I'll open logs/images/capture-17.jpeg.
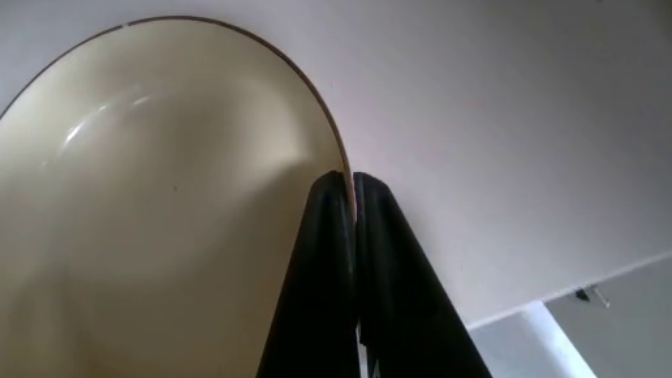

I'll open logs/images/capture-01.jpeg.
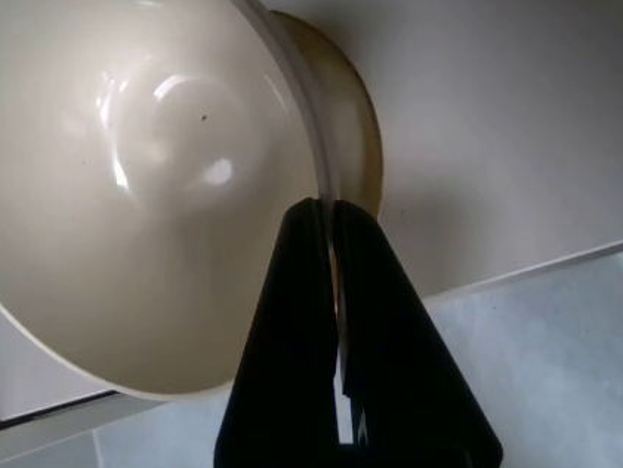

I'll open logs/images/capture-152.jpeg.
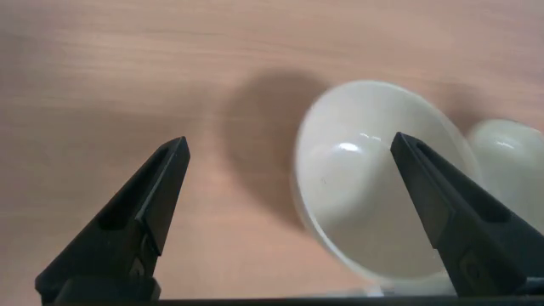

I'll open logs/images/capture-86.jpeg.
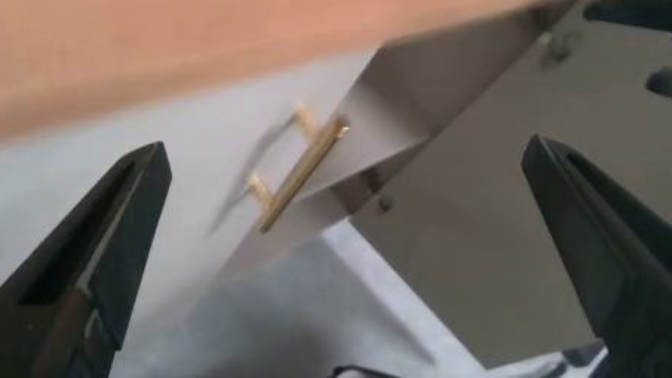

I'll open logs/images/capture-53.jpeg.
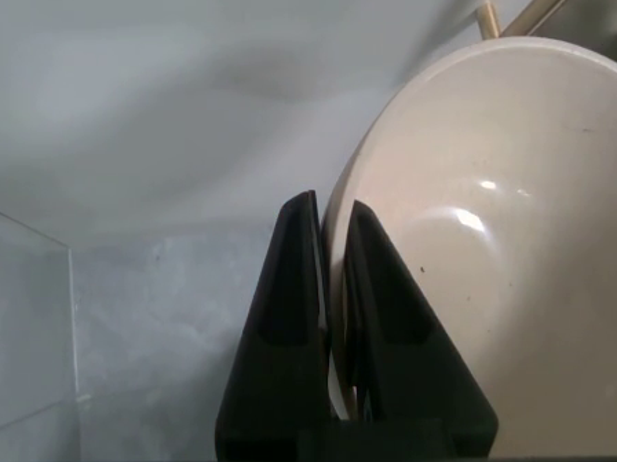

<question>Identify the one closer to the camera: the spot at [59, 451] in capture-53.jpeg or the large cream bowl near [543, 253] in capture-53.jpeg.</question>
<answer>the large cream bowl near [543, 253] in capture-53.jpeg</answer>
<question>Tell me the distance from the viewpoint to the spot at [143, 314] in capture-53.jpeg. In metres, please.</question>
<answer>~0.714 m</answer>
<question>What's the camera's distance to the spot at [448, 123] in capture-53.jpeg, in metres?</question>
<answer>~0.149 m</answer>
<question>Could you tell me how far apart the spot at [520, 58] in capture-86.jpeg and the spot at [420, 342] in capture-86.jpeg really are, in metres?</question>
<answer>~0.676 m</answer>
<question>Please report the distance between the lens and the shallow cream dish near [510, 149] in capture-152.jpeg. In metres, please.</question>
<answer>~0.288 m</answer>
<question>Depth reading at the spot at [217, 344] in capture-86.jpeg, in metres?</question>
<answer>~0.867 m</answer>
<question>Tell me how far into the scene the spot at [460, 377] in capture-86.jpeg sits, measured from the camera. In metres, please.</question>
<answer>~1.083 m</answer>
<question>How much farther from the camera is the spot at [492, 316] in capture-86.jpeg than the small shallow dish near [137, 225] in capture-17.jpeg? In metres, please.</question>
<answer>0.708 m</answer>
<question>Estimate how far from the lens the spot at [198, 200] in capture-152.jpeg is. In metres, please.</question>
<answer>~0.185 m</answer>
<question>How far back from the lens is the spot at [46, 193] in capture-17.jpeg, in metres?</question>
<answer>~0.181 m</answer>
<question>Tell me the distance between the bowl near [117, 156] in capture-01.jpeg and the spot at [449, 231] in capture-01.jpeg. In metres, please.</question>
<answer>~0.150 m</answer>
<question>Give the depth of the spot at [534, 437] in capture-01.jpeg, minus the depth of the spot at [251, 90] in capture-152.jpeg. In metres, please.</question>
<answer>0.323 m</answer>
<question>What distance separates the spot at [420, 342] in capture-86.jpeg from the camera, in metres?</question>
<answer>~1.075 m</answer>
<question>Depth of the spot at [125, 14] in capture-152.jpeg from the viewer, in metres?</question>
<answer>~0.219 m</answer>
